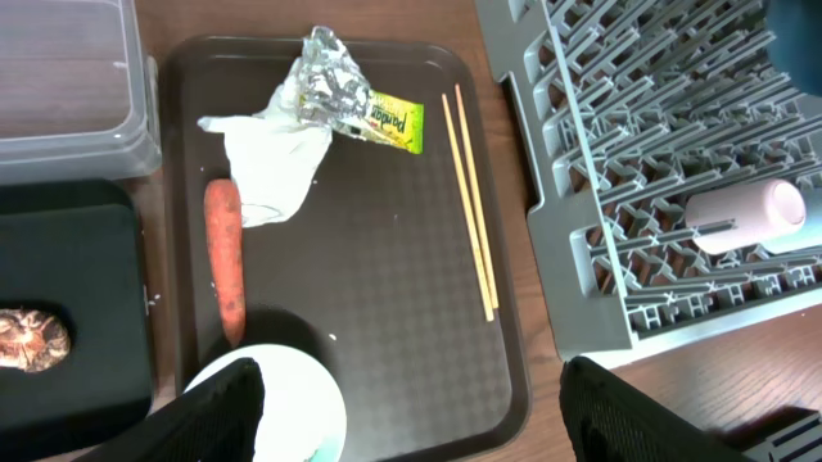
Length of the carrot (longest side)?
13.2 centimetres.
